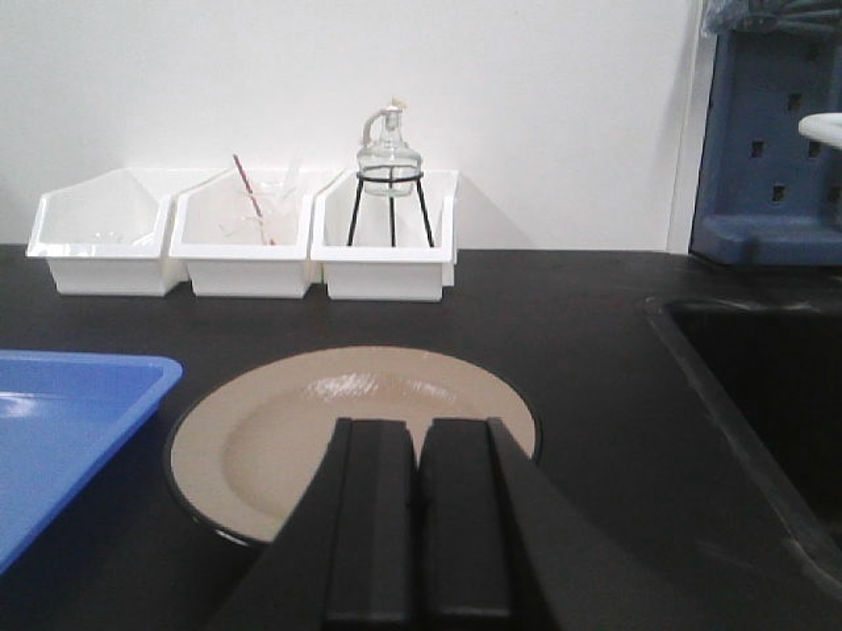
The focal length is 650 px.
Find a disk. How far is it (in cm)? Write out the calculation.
Location: (304, 441)
Edge pixels: (176, 483), (497, 377)
Size in pixels = √((497 − 176)² + (483 − 377)²) = 338 px
Real size ≈ 21.7 cm
Depth = focal length × real size / size in pixels = 650 × 21.7 / 338 = 41.7 cm
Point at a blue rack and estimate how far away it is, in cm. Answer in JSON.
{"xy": [770, 146], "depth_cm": 80.5}
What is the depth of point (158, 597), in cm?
34.2
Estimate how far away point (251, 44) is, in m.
0.837
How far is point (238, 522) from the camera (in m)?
0.323
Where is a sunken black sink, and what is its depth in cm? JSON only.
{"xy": [763, 381], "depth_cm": 68.7}
